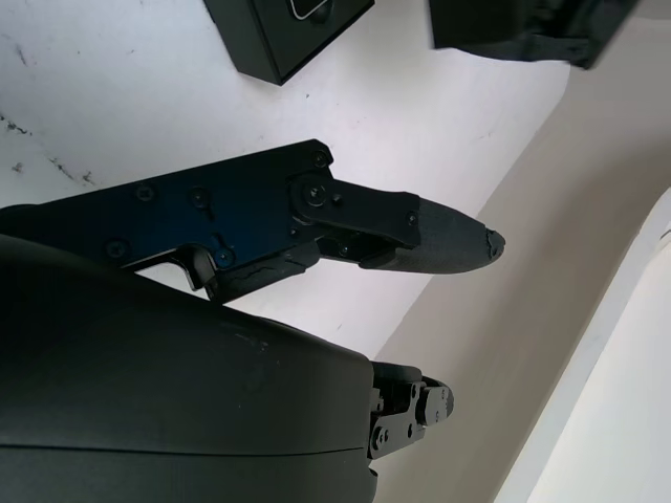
[request] What depth would a depth sensor at the camera report for the box at (288, 31) in m? Leave out the unit.
[reply] 0.206
[request] How far away does the surface at (629, 481) sit from the point where this was shot in m? Leave out the unit.
[reply] 0.724
[request] How much is the distance from the surface at (629, 481) to the box at (288, 31) in m? Leave out the unit.
[reply] 0.905
